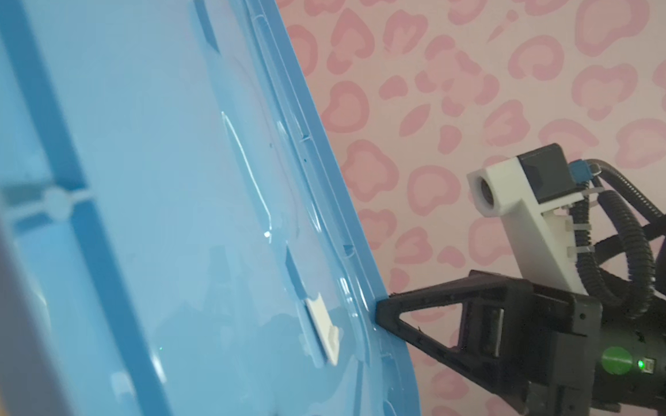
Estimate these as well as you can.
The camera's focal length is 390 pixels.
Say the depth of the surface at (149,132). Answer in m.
0.069
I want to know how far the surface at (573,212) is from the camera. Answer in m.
0.284
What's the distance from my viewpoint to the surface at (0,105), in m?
0.040
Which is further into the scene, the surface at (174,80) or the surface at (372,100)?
surface at (372,100)
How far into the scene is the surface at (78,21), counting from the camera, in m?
0.056
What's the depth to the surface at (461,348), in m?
0.278
